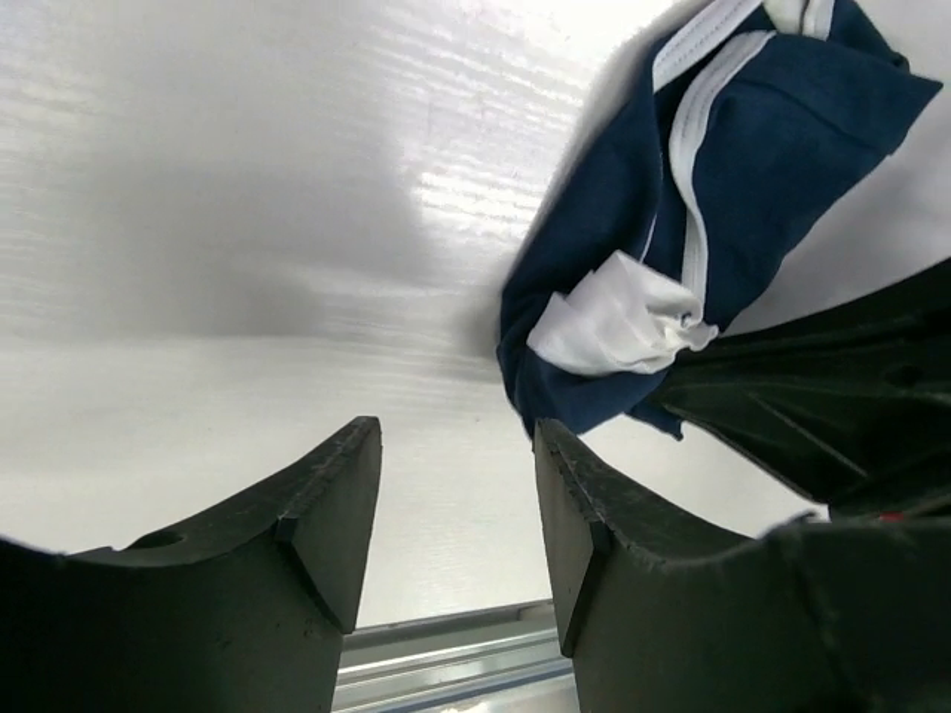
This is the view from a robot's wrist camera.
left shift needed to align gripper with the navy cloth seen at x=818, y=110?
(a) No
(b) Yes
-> a
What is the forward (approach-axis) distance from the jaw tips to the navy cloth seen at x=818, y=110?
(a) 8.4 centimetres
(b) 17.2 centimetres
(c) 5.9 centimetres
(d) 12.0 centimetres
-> a
